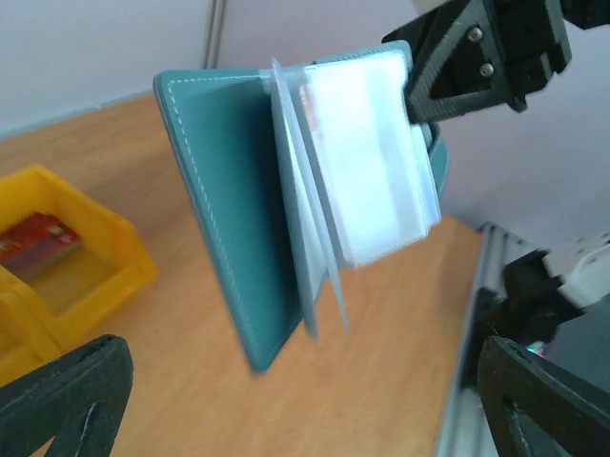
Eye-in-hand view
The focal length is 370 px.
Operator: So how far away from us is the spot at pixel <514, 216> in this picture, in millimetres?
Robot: About 740 millimetres
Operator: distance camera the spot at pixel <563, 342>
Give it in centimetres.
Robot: About 58.3 centimetres
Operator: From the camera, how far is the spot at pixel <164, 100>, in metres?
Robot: About 0.101 metres
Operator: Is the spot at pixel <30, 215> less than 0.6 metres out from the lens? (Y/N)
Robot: Y
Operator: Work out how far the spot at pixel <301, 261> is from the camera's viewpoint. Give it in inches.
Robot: About 5.4 inches
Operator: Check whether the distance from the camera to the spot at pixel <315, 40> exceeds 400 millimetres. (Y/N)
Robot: Y
